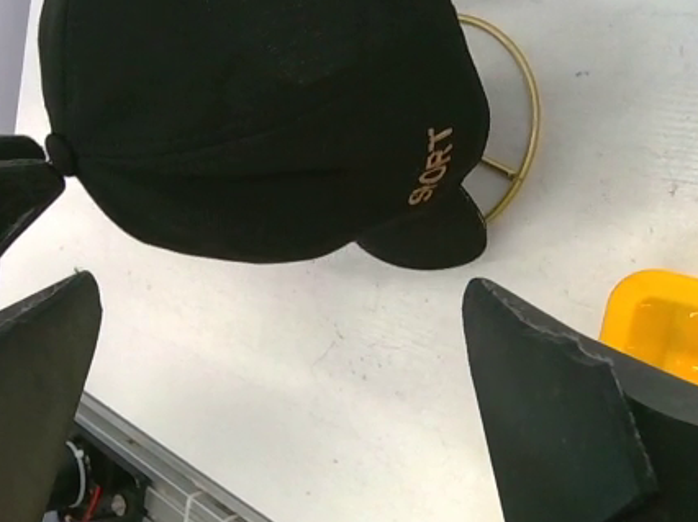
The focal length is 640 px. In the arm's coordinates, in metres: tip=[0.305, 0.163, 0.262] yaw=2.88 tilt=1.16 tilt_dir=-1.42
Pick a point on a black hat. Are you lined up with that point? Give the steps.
Black hat: at (264, 95)
Spot straight below the gripper: (614, 292)
Offset right in the picture: about -0.040 m
Offset up in the picture: about 0.062 m
Picture right, in the arm's axes = (cos(yaw), sin(yaw)) = (cos(2.88), sin(2.88)) = (-0.966, 0.259)
Picture up, in the arm's axes = (-sin(yaw), cos(yaw)) = (-0.259, -0.966)
Move = offset right * picture right + offset up * picture up = -0.040 * (-0.966, 0.259) + 0.062 * (-0.259, -0.966) = (0.023, -0.070) m
New position = tip + move = (0.305, 0.163) + (0.023, -0.070) = (0.328, 0.093) m
Distance to move = sqrt(0.023^2 + (-0.070)^2) = 0.074 m
Lined up (within 0.02 m)? 0.074 >= 0.02, so no
